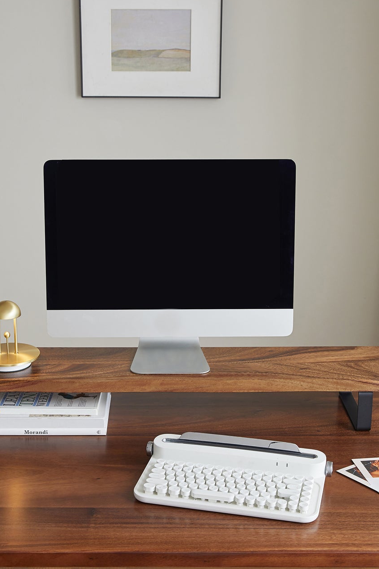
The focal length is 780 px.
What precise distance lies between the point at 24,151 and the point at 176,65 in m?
0.70

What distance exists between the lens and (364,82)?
3.06m

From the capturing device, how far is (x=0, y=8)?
298 centimetres

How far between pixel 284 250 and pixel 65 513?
727mm

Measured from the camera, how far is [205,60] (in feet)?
9.88

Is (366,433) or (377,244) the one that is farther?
(377,244)

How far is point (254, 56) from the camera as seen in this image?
303cm

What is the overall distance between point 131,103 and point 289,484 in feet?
6.50

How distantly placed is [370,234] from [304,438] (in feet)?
5.54

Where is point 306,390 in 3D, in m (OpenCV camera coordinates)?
(0.25, 0.22, 1.66)

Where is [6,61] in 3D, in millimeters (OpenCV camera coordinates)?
(-718, -875, 3024)

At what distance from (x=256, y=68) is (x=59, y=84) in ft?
2.55

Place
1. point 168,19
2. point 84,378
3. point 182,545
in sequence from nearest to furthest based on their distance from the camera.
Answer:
point 182,545
point 84,378
point 168,19

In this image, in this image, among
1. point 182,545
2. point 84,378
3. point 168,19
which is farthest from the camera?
point 168,19

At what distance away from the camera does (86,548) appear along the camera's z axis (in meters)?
1.28

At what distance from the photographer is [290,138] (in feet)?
10.2

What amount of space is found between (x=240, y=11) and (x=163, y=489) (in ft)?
7.00

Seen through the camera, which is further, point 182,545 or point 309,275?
point 309,275

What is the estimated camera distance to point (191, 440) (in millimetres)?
1575

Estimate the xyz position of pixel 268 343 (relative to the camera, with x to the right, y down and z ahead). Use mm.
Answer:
(335, 251, 3348)

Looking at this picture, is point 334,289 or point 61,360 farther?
point 334,289

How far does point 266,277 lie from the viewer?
68.3 inches

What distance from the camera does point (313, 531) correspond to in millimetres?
1340
